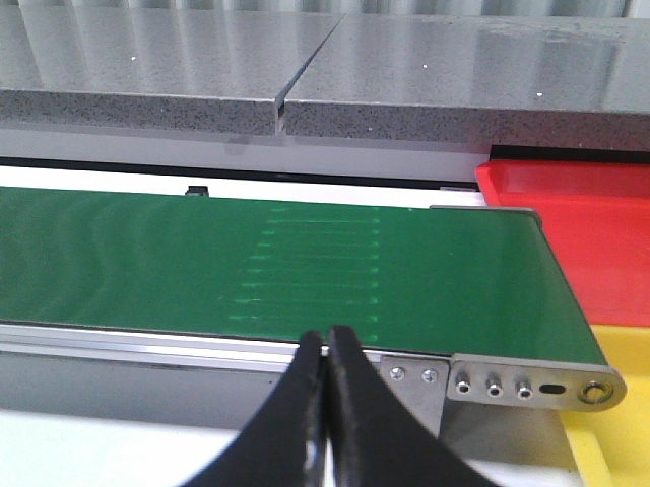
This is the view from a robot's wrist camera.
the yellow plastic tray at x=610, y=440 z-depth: 28.7 cm
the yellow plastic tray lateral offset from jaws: right 16.1 cm
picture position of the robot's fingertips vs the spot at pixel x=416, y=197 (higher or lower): lower
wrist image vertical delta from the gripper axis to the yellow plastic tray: down 14.1 cm
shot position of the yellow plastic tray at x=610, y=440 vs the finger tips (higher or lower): lower
